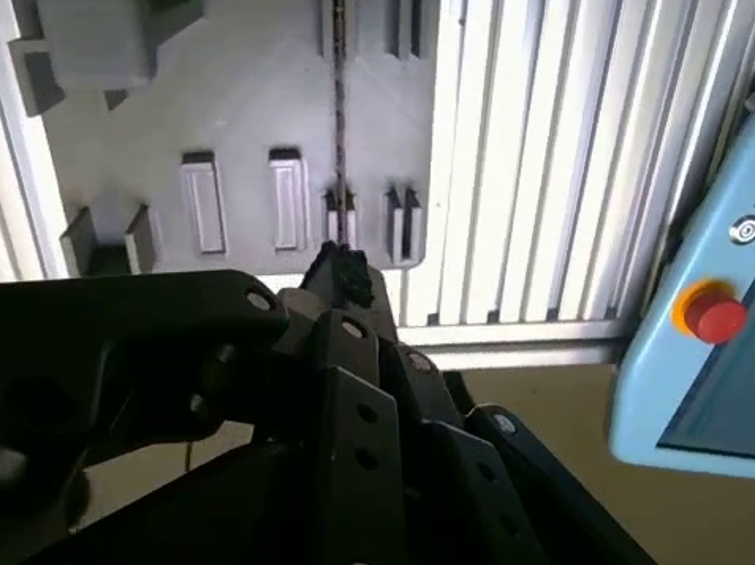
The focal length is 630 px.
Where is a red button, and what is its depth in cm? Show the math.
Location: (714, 317)
Endpoints: (696, 296), (735, 335)
Apparent size = √((735 − 696)² + (335 − 296)²) = 55 px
Actual size ≈ 3.1 cm
Depth = focal length × actual size ÷ apparent size = 630 × 3.1 ÷ 55 = 35.5 cm
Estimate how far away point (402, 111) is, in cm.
33.2
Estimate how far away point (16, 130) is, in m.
0.335
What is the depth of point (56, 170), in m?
0.341
